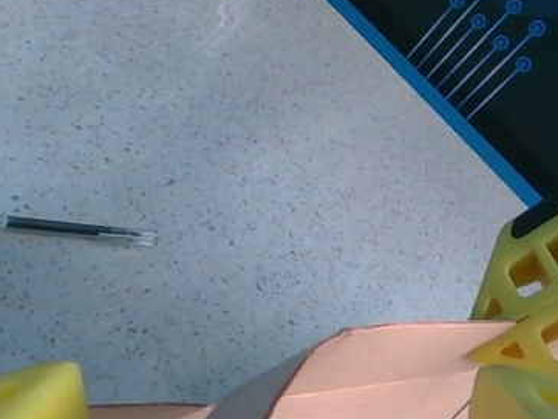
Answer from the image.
(1) At what distance from the camera does the point at x=158, y=362 appear? Roughly is fine.
Solution: 14 in
(2) Is it the point at x=44, y=340 or the point at x=334, y=44 that's closer to the camera?
Solution: The point at x=44, y=340
(3) Please tell me the depth of the point at x=170, y=104 as seen from the camera. Roughly is fine.
Solution: 19 in
